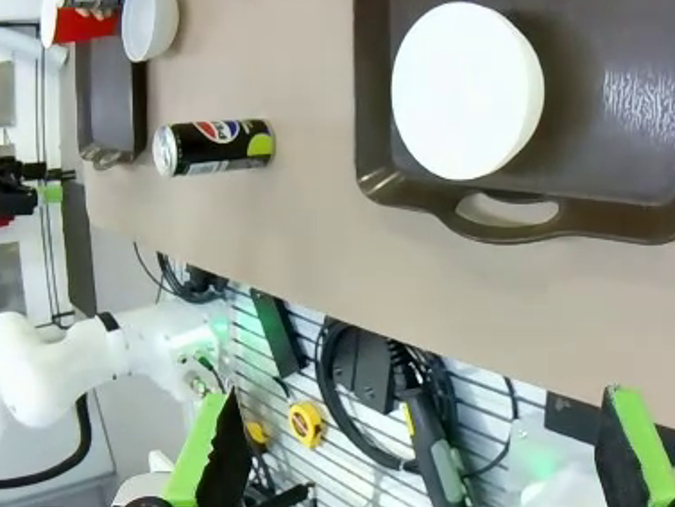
From the lens, pixel (382, 488) is about 86 centimeters away.
Seen from the camera, pixel (333, 120) lies at a depth of 59 centimeters.
Checking pixel (196, 386) against pixel (584, 63), the one with less depth is pixel (584, 63).
In terms of distance to the camera, between pixel (589, 15) and pixel (314, 212) the larger belongs to pixel (314, 212).
Pixel (382, 488) and pixel (314, 212) are 44 centimeters apart.
The real-world distance between pixel (333, 120) and pixel (555, 312) is approximately 27 centimeters.
A straight line from pixel (196, 386) to pixel (584, 63) would be 91 centimeters long.
